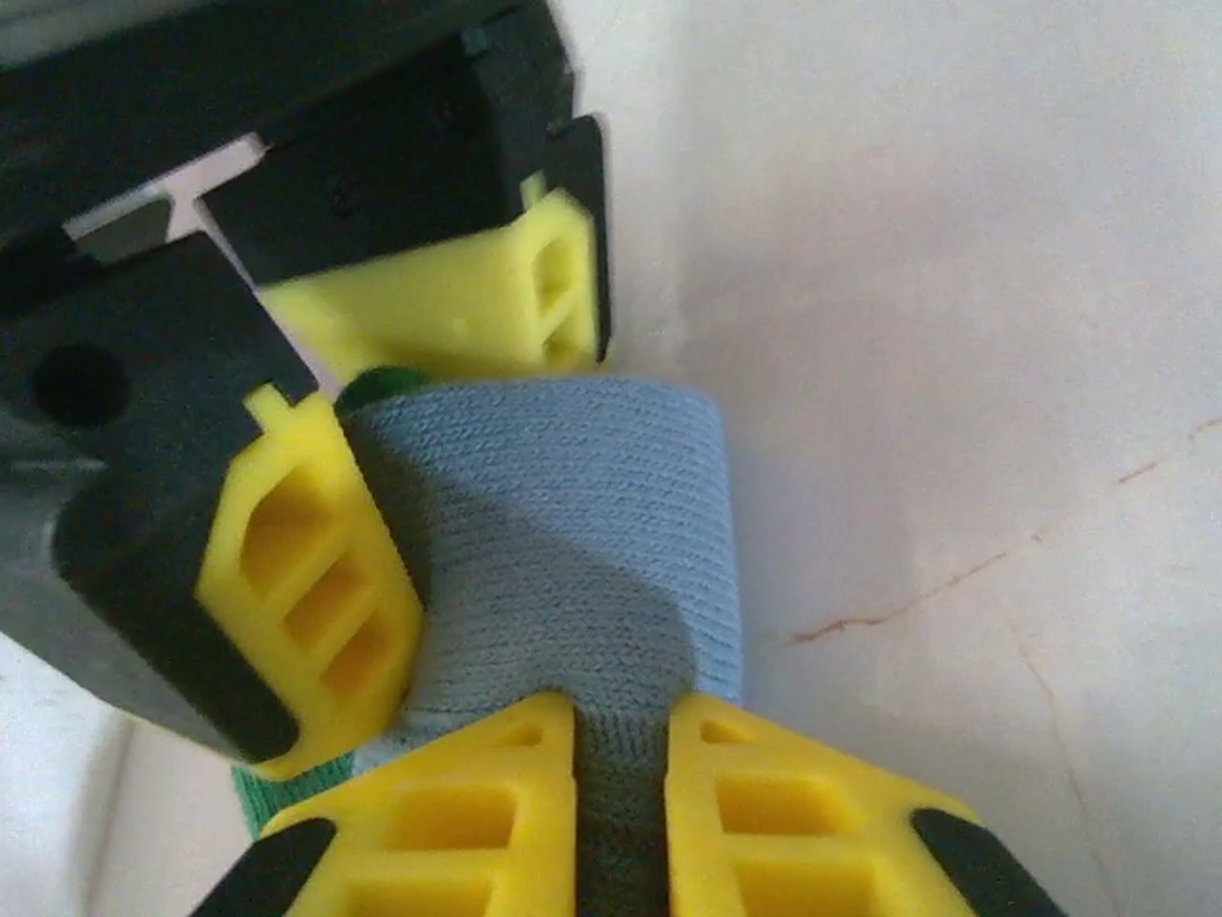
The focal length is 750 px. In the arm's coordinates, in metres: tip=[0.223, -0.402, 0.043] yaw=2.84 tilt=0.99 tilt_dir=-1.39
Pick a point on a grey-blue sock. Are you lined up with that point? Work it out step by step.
Grey-blue sock: pixel (575, 518)
Where the gripper would land if lowered straight down: (727, 740)
Gap right in the image ≈ 0.003 m
Gap up in the image ≈ 0.025 m
Image right, in the arm's axes = (cos(yaw), sin(yaw)) = (cos(2.84), sin(2.84)) = (-0.955, 0.297)
Image up, in the arm's axes = (-sin(yaw), cos(yaw)) = (-0.297, -0.955)
Move = gap right × image right + gap up × image up = 0.003 × (-0.955, 0.297) + 0.025 × (-0.297, -0.955) = (-0.010, -0.023) m
Goal = tip + move = (0.223, -0.402) + (-0.010, -0.023) = (0.213, -0.425) m
Length of the move = √((-0.010)² + (-0.023)²) = 0.025 m
Lined up (within 0.02 m)? 0.025 ≥ 0.02, so no
